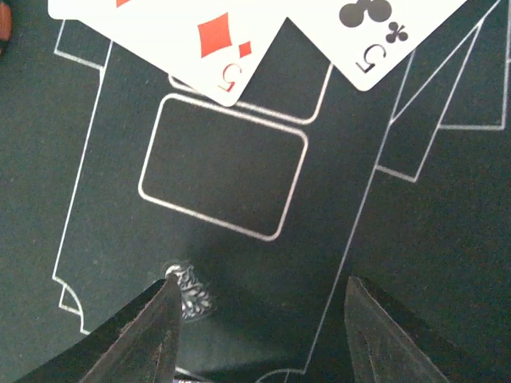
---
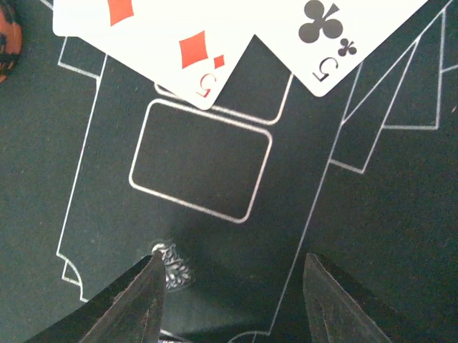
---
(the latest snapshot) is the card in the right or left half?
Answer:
right
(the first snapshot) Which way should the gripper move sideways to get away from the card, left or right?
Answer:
left
